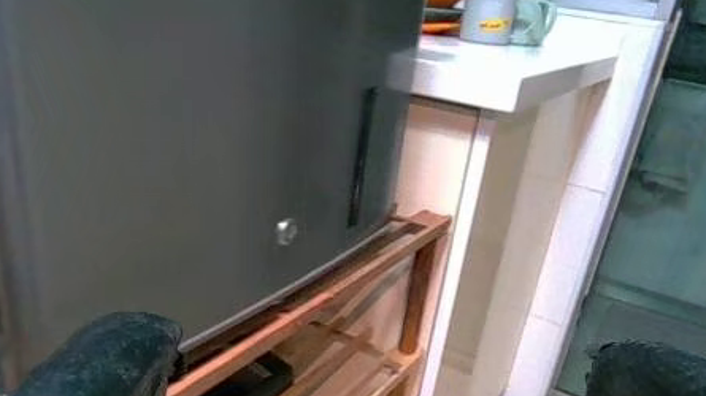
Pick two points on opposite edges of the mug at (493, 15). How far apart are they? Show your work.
Real size ~ 7.3 cm
Edges: (464, 11), (513, 19)
Size in pixels = sqrt((513 - 464)**2 + (19 - 11)**2) = 50 px
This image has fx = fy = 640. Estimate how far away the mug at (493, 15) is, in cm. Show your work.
Depth = focal length * real size / size in pixels = 640 * 7.3 / 50 = 93.4 cm
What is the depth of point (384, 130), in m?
0.552
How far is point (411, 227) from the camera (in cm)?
68.5
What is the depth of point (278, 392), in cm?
60.0
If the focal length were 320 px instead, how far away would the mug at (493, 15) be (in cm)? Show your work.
Depth = focal length * real size / size in pixels = 320 * 7.3 / 50 = 46.7 cm
